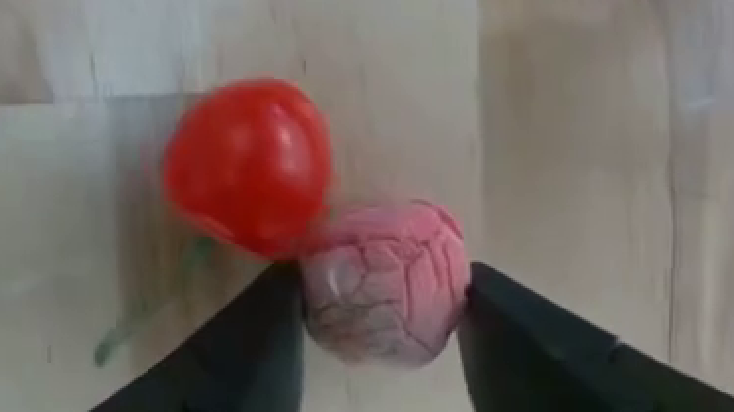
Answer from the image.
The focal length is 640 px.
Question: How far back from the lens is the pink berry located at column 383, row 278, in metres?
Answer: I'd estimate 0.095 m.

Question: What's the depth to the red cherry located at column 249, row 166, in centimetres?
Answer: The red cherry located at column 249, row 166 sits about 9.1 cm away.

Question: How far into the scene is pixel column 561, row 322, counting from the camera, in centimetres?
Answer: 8.3 cm, roughly.

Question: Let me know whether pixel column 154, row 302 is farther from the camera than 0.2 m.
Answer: nope

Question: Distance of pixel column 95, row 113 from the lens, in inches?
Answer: Its depth is about 3.9 in.

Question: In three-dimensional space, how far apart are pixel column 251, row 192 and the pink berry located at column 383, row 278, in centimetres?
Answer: Roughly 2.3 cm in a straight line.

